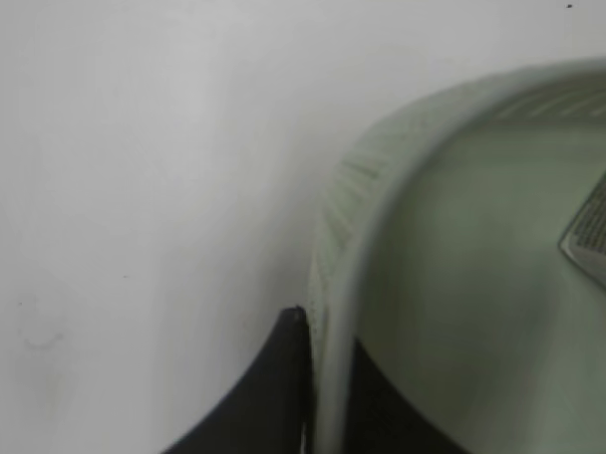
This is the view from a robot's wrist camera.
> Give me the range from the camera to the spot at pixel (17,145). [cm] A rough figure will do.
20 cm, roughly.
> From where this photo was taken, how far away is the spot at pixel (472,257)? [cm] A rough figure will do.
It's 20 cm away.
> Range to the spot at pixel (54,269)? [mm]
That's 214 mm.
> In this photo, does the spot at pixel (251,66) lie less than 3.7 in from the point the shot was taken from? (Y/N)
N
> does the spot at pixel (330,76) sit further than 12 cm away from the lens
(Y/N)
Y
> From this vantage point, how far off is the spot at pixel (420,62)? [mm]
About 215 mm.
